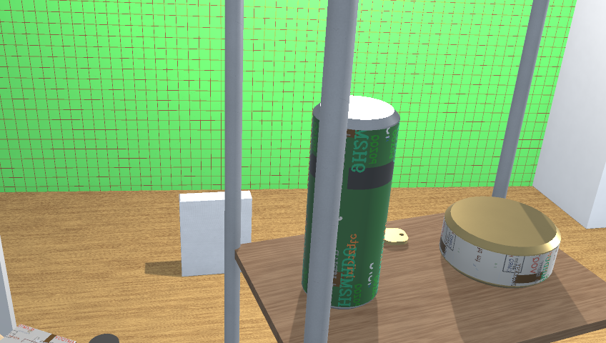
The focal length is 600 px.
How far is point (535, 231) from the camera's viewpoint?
438 mm

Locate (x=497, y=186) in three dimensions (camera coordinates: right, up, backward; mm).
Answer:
(175, -13, -540)

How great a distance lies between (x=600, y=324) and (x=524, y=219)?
0.090 m

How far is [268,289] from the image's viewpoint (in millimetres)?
413

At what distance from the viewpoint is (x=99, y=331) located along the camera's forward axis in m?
2.191

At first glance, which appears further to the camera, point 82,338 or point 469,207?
point 82,338

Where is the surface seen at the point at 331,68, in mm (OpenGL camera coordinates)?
(12, 42, -245)

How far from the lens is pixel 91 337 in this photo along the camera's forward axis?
216.1 cm

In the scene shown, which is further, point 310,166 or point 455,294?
point 455,294

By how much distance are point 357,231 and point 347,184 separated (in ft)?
0.107

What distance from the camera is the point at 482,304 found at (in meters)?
0.411

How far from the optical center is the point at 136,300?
2369 mm

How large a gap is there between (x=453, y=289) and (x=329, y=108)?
227mm

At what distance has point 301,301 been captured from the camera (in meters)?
0.404

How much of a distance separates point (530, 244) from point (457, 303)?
0.220 feet

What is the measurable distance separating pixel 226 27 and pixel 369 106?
10.7cm

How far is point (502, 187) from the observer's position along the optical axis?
1.764ft

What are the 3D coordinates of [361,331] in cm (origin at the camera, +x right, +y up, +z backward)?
(3.7, -10.1, -37.9)

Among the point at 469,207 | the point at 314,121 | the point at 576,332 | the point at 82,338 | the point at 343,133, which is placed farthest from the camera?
the point at 82,338

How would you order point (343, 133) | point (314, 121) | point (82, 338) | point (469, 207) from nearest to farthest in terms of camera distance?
point (343, 133) < point (314, 121) < point (469, 207) < point (82, 338)

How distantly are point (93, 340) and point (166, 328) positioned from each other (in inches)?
66.94

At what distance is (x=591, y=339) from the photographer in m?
2.309
